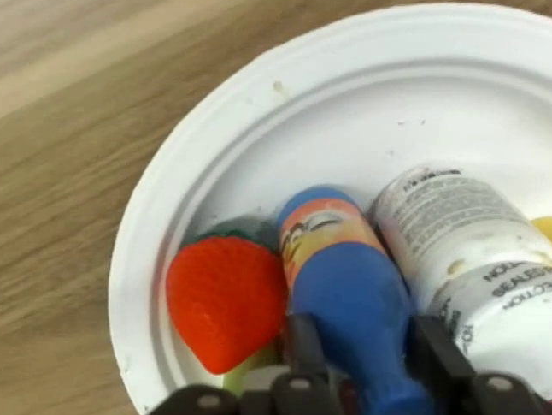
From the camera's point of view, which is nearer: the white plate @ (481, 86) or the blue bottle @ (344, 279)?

the blue bottle

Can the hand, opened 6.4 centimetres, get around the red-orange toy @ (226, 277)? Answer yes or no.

yes

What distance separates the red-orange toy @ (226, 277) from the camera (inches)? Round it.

8 inches

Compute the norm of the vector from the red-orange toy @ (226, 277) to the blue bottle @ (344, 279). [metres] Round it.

0.04 metres

